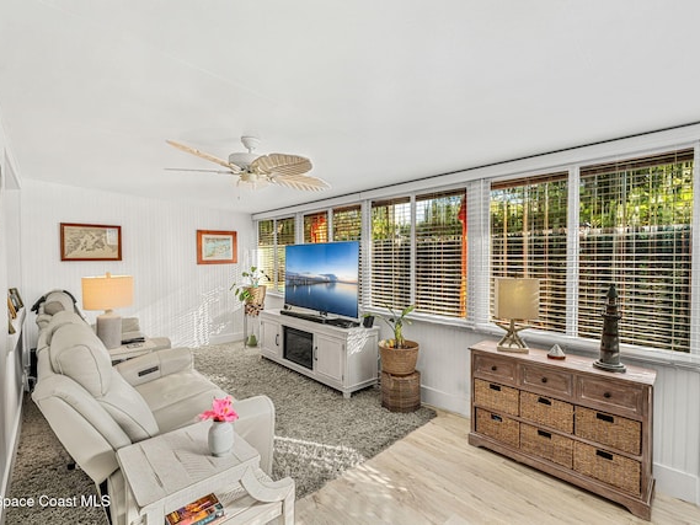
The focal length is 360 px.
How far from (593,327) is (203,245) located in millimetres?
5165

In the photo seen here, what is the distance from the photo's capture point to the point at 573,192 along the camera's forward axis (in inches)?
108

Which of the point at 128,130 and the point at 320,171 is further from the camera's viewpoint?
the point at 320,171

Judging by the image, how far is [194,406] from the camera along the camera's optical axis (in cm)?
233

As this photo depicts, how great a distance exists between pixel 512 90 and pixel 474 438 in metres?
2.46

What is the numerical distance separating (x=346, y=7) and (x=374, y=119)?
98cm

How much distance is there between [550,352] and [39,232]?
547 centimetres

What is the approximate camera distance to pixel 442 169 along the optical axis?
130 inches

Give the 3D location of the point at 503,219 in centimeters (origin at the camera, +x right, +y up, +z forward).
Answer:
(133, 37, 314)

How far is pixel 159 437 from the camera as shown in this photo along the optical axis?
1638mm

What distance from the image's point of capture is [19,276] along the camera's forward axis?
3750 mm

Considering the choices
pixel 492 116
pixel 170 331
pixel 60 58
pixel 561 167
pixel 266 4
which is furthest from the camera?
pixel 170 331

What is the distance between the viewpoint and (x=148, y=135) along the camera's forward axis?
2.40m

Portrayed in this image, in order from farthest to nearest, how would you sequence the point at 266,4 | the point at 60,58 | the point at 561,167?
the point at 561,167, the point at 60,58, the point at 266,4

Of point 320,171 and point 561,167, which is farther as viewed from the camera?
point 320,171

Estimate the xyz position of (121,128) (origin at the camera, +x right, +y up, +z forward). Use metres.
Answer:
(-1.50, 0.87, 2.26)

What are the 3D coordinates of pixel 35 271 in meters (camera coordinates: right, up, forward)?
(-3.76, -0.10, 4.09)

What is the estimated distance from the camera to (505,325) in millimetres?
3107

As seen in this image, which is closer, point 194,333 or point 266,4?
point 266,4

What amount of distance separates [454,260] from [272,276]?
136 inches

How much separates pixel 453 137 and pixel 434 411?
249cm

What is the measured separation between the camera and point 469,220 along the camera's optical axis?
333 centimetres

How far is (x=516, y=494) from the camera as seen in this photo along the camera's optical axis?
2263 mm
